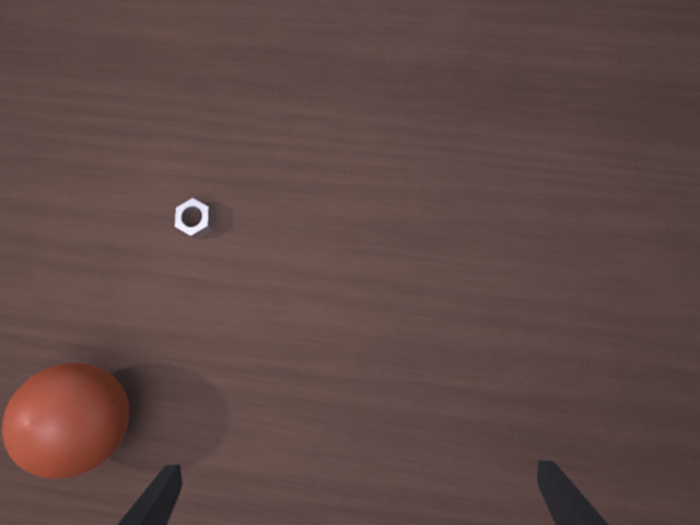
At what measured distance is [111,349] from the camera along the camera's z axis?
0.956 feet

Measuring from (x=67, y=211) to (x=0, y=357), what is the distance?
0.094 m

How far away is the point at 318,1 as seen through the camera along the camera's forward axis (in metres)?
0.317

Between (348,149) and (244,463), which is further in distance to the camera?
(348,149)

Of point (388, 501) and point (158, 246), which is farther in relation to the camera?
point (158, 246)

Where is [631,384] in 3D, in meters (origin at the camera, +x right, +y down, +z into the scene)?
(0.147, 0.064, 0.262)

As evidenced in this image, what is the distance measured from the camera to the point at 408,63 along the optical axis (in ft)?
0.998

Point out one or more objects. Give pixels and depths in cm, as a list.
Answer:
- nut (185, 214): 29.5 cm
- ball (66, 420): 23.3 cm

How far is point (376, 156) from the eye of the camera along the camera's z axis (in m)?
0.296

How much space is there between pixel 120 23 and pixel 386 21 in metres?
0.174

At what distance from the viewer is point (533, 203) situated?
0.283 meters

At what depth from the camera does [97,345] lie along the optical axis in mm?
293

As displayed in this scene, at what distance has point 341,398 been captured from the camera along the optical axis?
0.275 meters

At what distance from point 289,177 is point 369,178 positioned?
4.8 cm

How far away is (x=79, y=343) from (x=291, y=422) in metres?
0.134

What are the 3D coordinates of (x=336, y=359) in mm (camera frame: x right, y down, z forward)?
(-8, 54, 278)

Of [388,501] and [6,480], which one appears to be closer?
[388,501]

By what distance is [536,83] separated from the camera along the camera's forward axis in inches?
11.60
